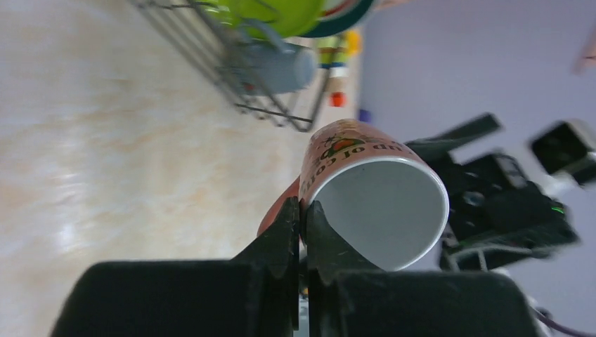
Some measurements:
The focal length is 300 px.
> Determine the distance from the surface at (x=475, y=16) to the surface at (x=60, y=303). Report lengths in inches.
35.6
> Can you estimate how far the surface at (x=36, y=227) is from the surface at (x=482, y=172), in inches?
16.0
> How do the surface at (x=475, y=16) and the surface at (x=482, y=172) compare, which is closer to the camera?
surface at (x=482, y=172)
